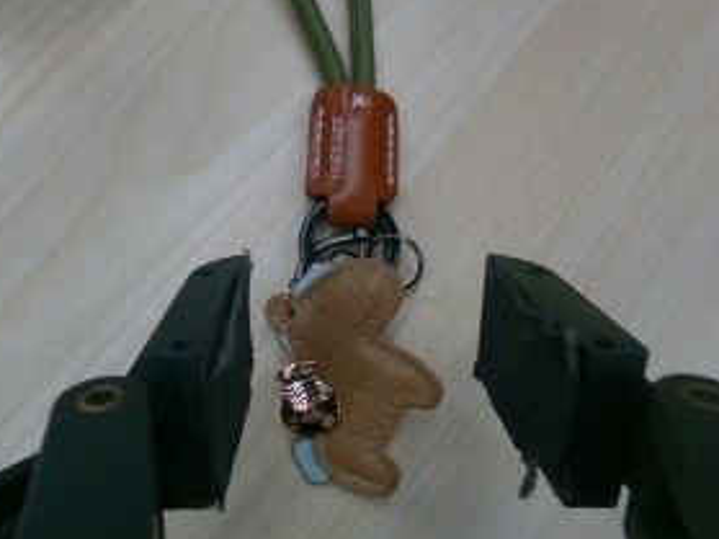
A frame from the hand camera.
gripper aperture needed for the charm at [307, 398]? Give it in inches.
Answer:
0.5 in
